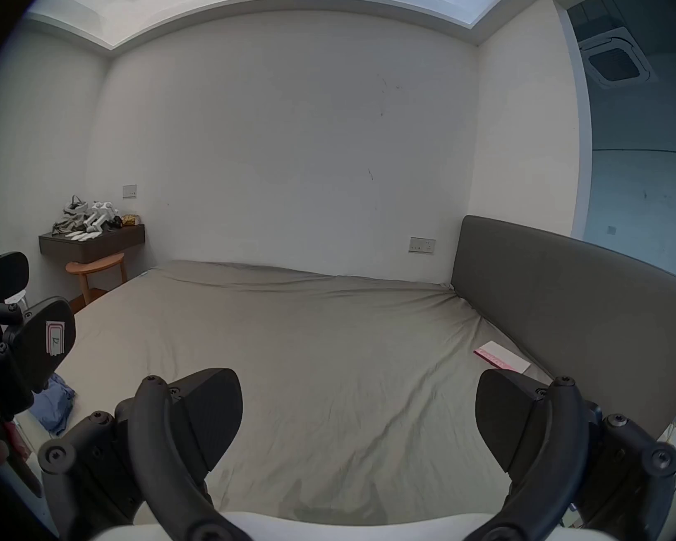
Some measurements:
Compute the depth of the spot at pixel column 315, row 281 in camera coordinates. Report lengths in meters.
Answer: 1.348 m
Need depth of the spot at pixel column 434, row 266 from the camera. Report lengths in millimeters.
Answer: 1480 mm
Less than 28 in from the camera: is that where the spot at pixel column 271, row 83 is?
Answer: No
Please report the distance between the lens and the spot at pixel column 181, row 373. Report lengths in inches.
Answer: 21.5 in
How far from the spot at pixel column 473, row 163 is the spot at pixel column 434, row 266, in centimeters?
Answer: 75.5 cm
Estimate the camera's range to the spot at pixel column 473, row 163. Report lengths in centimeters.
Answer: 126.9 cm
